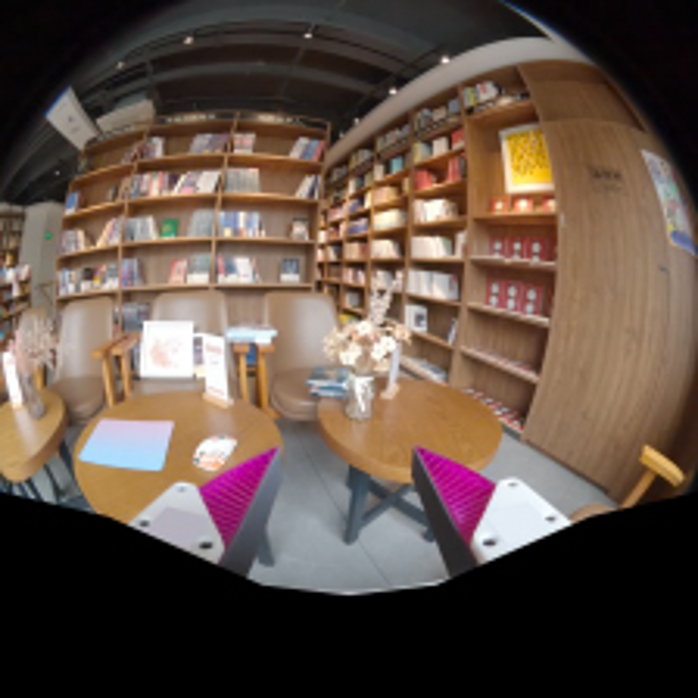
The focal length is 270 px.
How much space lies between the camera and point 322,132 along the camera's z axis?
1.867 meters

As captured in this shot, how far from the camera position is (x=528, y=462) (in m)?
1.367

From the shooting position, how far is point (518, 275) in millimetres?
1803

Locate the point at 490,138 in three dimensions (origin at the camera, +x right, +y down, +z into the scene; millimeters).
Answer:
(1287, -1899, 1632)

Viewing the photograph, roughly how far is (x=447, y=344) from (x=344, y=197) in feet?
10.074

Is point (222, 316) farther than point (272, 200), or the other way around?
point (272, 200)

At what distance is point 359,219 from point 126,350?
144.13 inches

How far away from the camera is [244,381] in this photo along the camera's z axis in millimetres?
1114

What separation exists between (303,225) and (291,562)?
235.4 centimetres

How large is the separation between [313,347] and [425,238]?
165.1cm

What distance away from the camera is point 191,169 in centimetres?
168.1

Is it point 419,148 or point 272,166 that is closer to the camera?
point 272,166

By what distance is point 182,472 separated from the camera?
44.4 cm

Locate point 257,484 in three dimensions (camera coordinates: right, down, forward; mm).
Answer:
(-42, 63, 110)

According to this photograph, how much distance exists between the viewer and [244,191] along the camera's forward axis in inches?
71.61

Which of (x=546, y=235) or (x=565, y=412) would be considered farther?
(x=546, y=235)

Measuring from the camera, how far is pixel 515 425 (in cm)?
170.9

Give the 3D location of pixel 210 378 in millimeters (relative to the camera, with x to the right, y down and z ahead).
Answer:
(-423, 94, 753)

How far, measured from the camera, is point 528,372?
161.9 centimetres

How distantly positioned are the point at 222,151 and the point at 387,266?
2372 mm

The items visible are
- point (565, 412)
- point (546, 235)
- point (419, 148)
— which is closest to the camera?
point (565, 412)

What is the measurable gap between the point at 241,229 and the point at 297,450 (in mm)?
1695

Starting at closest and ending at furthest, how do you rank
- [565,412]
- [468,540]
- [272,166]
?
[468,540]
[565,412]
[272,166]
